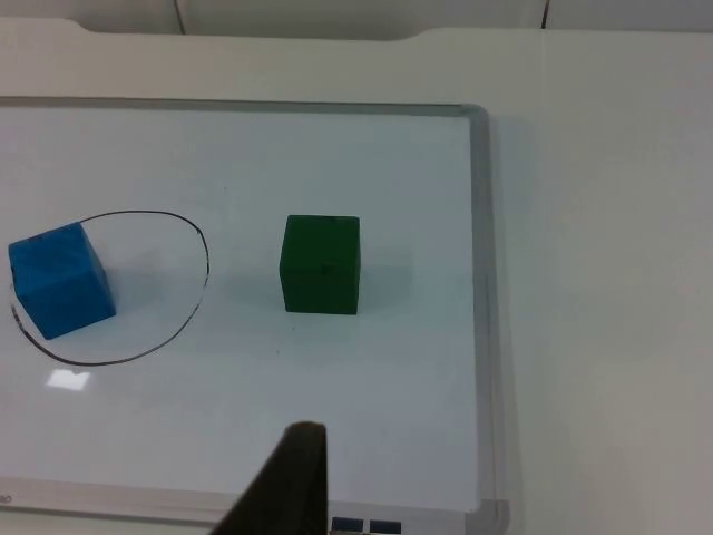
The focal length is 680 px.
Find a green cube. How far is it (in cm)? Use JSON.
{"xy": [321, 264], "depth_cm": 42.5}
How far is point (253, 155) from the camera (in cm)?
57.8
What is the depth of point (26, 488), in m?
0.40
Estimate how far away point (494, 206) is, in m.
0.53
